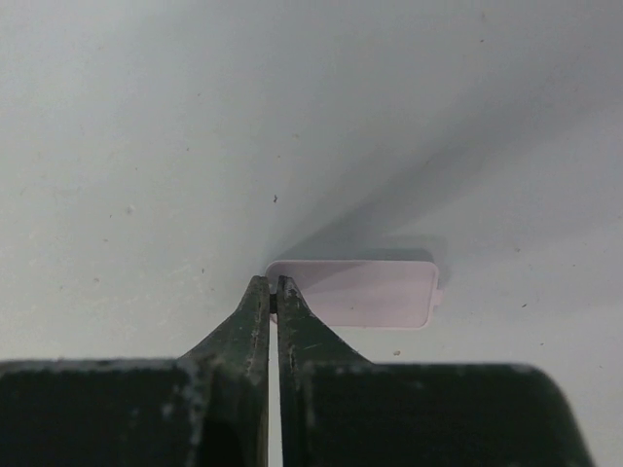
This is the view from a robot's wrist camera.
From the camera's point of view, which is nearer: the point at (133,22) or the point at (367,277)?
The point at (133,22).

Please report the distance between the lens and the point at (592,258).
~158 mm.

Seen from the camera, which is farther off, the point at (202,231) or the point at (229,345)?
The point at (202,231).

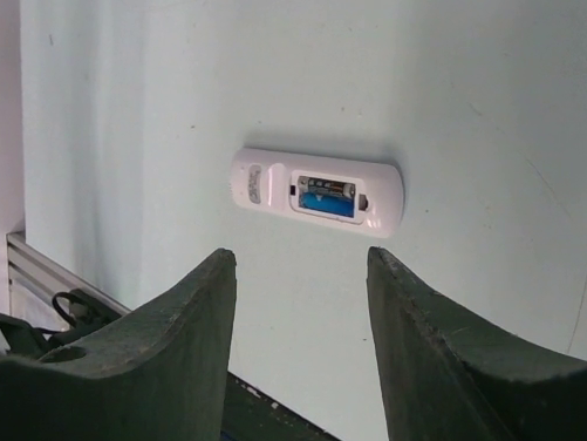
From the camera's point of view, which is nearer: the point at (315,205) or the point at (286,275)?
The point at (315,205).

Please report the distance between the lens and the point at (232,377).
~443 mm.

Seen from the camera, which is farther off, the point at (584,272) or the point at (154,180)?
The point at (154,180).

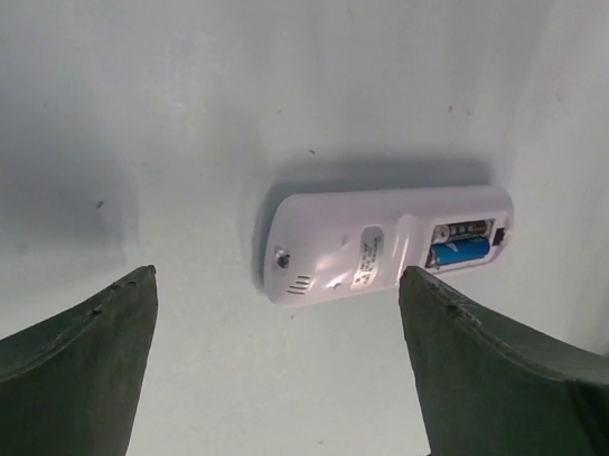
From the camera's point of view, which is nearer: the point at (110,305) or the point at (371,222)?
The point at (110,305).

Please report the distance between the lens and the point at (152,435).
~189 mm.

Seen from the camera, which is farther off, the point at (458,246) or the point at (96,378)?
The point at (458,246).

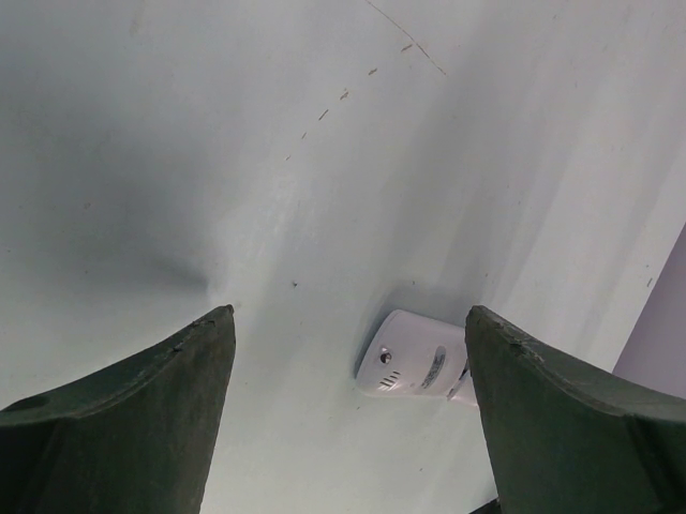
From the camera's point of view, which is nearer: the point at (73,164) or the point at (474,260)?
The point at (73,164).

Please report the distance between the lens and the point at (428,140).
~203 mm.

Seen from the camera, which is farther off, the point at (435,447) or the point at (384,176)?
The point at (435,447).

